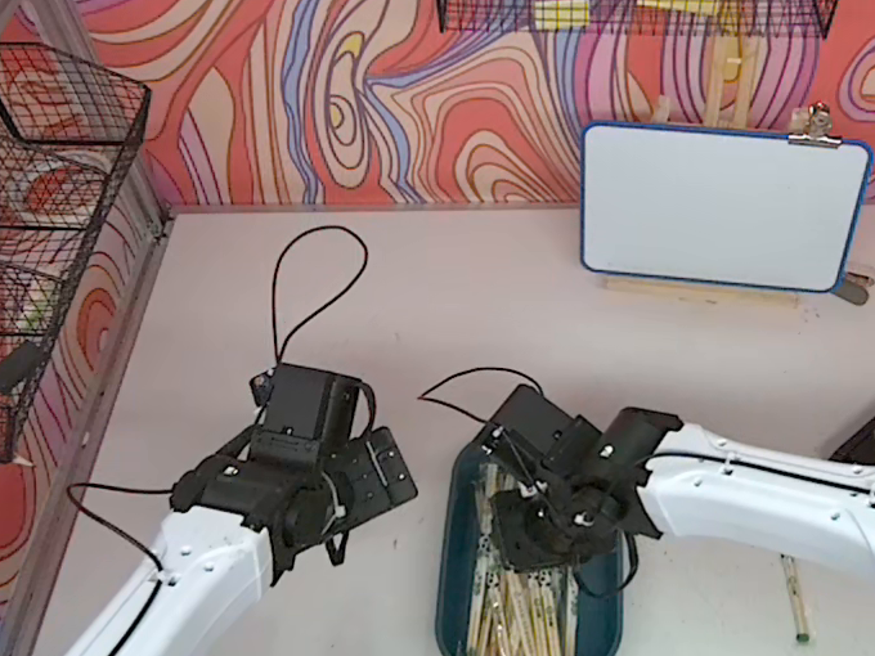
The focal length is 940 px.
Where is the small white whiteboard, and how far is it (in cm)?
(740, 206), 99.9 cm
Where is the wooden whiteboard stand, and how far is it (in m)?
(728, 84), 0.936 m
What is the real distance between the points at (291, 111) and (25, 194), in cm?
34.8
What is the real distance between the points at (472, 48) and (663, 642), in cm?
67.9
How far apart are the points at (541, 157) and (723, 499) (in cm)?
71.4
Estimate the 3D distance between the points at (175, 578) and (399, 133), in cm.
74.6
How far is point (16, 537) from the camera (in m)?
0.975
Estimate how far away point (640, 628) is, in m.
0.894
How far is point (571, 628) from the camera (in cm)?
87.4
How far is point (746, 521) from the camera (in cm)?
57.4
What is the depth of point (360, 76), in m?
1.120
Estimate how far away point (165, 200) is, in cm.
124.9
